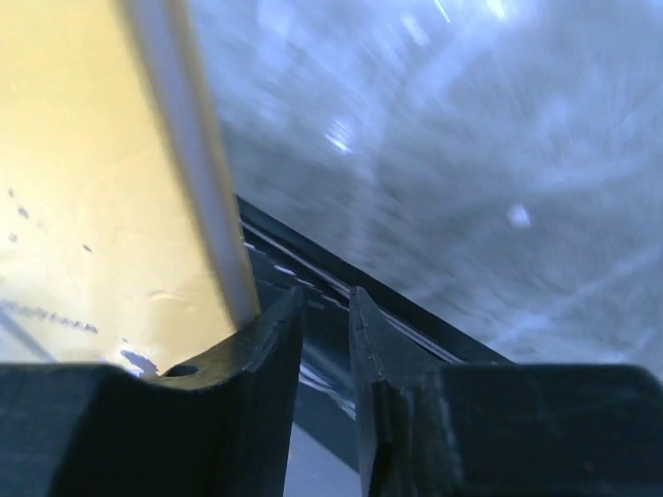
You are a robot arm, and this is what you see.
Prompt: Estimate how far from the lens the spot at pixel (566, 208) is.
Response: 188 millimetres.

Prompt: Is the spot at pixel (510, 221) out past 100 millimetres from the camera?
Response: Yes.

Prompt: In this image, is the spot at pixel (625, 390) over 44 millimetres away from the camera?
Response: No.

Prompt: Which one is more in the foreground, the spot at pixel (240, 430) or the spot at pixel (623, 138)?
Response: The spot at pixel (240, 430).

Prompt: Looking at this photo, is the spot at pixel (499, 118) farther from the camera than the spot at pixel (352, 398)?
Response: No.

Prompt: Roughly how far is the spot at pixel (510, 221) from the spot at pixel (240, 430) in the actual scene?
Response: 173 millimetres.

